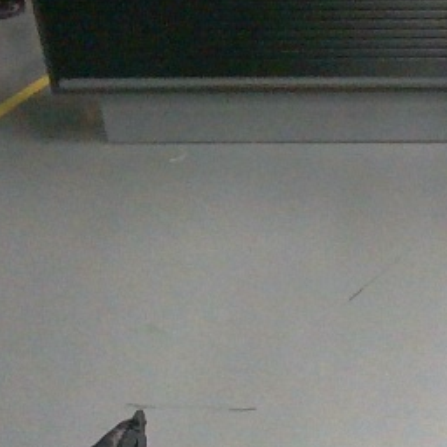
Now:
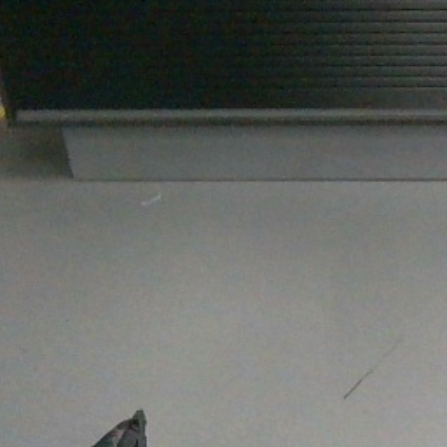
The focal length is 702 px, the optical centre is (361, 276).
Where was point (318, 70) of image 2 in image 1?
[324, 42]
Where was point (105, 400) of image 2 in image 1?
[149, 306]
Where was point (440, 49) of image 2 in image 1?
[431, 24]
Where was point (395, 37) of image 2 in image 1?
[392, 13]
